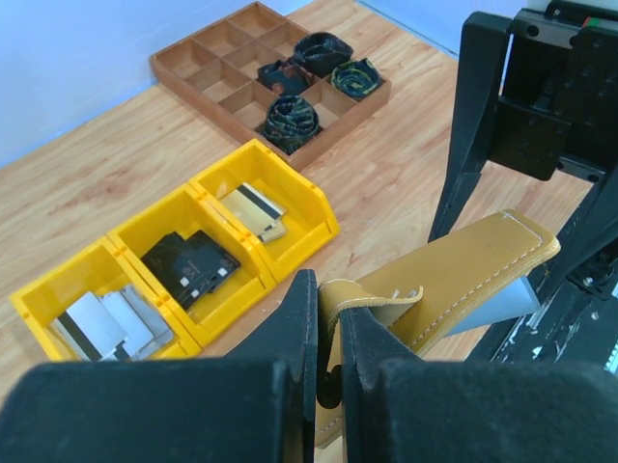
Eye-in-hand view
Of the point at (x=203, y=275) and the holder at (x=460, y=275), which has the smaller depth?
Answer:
the holder at (x=460, y=275)
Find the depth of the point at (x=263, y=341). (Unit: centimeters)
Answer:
9.0 cm
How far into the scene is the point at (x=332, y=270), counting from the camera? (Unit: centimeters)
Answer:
59.1 cm
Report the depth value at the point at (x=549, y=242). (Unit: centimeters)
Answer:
12.8 cm
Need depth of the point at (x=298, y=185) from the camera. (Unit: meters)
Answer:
0.583 m
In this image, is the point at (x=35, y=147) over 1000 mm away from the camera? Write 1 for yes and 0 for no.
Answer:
0
